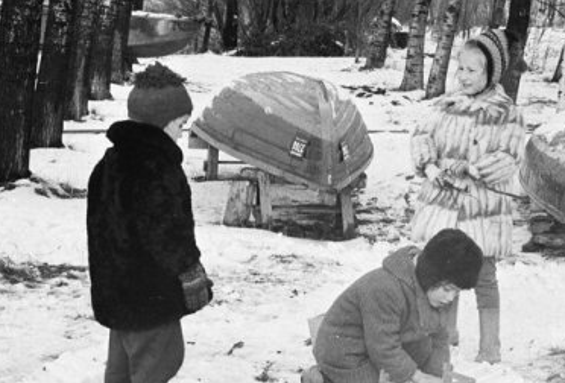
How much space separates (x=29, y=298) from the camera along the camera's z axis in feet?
23.8

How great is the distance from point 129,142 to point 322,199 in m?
7.42

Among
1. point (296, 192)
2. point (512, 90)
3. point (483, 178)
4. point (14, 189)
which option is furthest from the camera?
point (512, 90)

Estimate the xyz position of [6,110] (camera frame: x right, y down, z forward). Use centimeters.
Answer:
(-264, -78, 1005)

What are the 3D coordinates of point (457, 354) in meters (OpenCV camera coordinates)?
(1.09, 1.02, 6.40)

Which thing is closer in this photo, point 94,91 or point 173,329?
point 173,329

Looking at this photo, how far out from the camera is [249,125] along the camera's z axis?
37.3 feet

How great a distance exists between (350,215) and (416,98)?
11.1 m

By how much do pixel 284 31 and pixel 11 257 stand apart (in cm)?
2828

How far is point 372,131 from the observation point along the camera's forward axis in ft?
56.7

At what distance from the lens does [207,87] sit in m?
24.1

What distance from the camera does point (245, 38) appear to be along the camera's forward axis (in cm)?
3673

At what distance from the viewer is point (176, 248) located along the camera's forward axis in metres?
4.18

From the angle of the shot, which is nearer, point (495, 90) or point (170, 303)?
point (170, 303)

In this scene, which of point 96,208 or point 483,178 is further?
point 483,178

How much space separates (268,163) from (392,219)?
1.93 metres

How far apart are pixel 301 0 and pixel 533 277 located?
3018cm

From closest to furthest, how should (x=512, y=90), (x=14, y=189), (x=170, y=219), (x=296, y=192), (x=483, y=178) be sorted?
(x=170, y=219)
(x=483, y=178)
(x=14, y=189)
(x=296, y=192)
(x=512, y=90)

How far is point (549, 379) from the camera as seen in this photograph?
19.5 ft

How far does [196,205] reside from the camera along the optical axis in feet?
39.6

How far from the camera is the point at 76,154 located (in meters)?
12.4

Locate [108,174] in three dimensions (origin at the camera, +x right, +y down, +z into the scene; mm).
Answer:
(-708, -72, 4258)

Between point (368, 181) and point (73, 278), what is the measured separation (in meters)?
6.66
